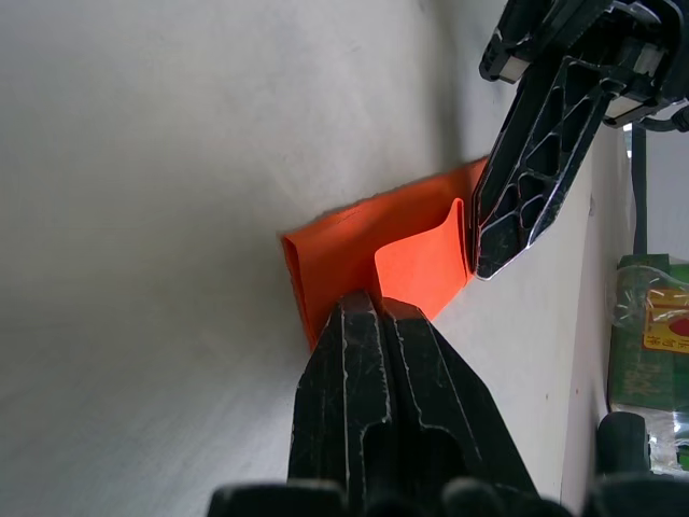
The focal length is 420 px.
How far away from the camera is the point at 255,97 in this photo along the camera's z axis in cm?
8.8

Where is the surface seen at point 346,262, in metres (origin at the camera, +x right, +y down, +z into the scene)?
(0.000, 0.001, 0.104)

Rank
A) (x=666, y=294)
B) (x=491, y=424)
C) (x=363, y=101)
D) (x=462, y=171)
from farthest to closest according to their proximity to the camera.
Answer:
(x=666, y=294)
(x=462, y=171)
(x=363, y=101)
(x=491, y=424)

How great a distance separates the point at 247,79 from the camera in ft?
0.284

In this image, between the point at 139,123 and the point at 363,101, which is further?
the point at 363,101

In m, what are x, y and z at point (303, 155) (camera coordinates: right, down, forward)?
(-0.010, -0.024, 0.099)

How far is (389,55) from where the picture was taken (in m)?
0.127

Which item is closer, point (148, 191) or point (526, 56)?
point (148, 191)

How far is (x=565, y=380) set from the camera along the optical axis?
270 mm

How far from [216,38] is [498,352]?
0.524ft

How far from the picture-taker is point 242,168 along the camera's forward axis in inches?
3.35

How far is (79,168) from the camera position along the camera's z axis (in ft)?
0.203

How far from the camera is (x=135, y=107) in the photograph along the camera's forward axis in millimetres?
69

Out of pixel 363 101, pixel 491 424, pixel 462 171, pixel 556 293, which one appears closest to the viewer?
pixel 491 424

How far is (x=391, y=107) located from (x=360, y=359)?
0.281ft

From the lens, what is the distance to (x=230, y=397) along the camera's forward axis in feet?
0.269

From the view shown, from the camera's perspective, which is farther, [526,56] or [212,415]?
[526,56]

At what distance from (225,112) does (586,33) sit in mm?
116

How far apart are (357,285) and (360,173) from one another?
0.102ft

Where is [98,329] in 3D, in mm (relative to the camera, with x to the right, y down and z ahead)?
(-38, 11, 64)

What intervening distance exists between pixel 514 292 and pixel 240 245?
15.2cm

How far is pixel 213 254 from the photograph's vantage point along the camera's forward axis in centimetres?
8.0

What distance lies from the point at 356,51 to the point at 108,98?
7.1cm
